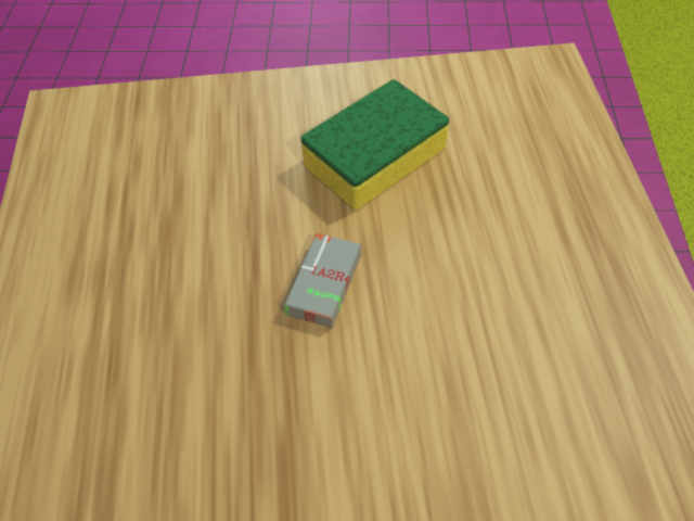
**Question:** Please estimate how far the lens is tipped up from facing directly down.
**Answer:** Approx. 35 degrees.

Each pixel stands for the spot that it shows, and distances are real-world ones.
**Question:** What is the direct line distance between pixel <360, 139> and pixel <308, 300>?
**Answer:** Approx. 12.2 cm.

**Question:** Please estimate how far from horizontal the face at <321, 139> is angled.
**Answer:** Approx. 0 degrees.

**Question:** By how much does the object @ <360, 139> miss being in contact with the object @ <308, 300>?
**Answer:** Approx. 3.4 cm.

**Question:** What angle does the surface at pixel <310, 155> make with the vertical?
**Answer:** Approx. 1 degree.

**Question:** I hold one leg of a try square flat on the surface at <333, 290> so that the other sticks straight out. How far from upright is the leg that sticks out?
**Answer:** Approx. 0 degrees.

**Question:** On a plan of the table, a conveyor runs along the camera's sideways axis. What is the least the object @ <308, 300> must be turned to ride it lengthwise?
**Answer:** Approx. 71 degrees.

